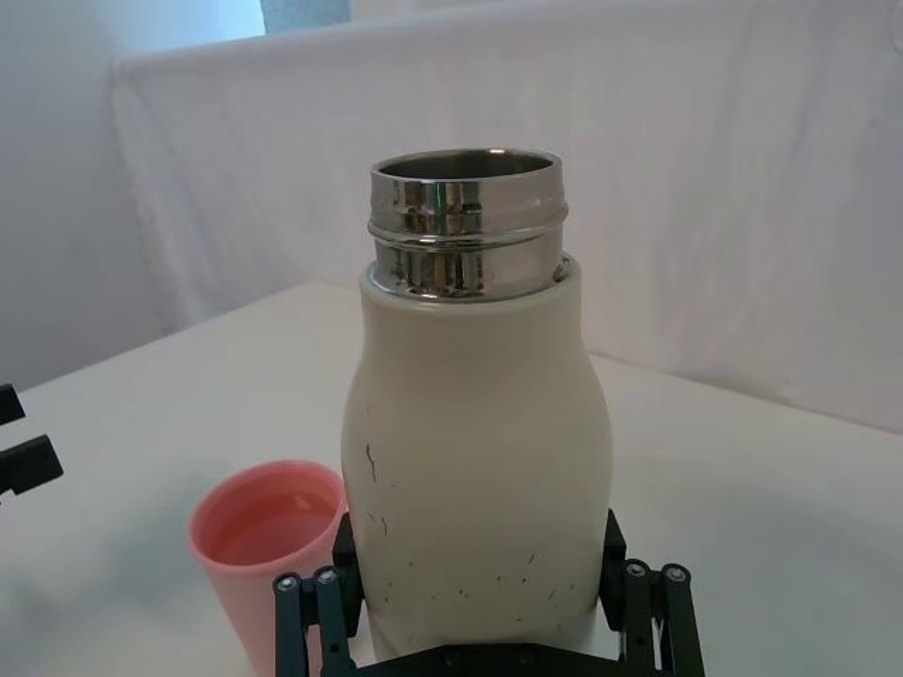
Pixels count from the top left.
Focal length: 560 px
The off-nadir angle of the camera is 65°.
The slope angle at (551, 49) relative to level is 88°.
